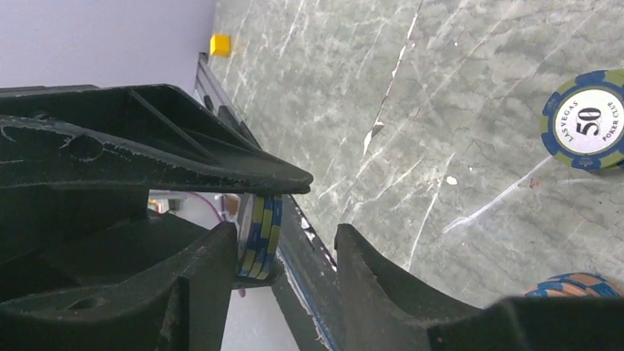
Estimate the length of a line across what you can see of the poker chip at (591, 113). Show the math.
Actual span ≈ 3.9 cm
Edges: (573, 78), (616, 163)
Apparent span = √((616 - 573)² + (163 - 78)²) = 95 px
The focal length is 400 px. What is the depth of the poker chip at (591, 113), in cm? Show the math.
Depth = focal length · actual span / apparent span = 400 · 3.9 / 95 = 16.4 cm
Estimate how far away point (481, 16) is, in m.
0.221
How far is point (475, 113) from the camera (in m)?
0.225
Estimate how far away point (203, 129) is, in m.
0.172
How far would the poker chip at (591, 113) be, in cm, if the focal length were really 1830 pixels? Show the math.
Depth = focal length · actual span / apparent span = 1830 · 3.9 / 95 = 75.1 cm
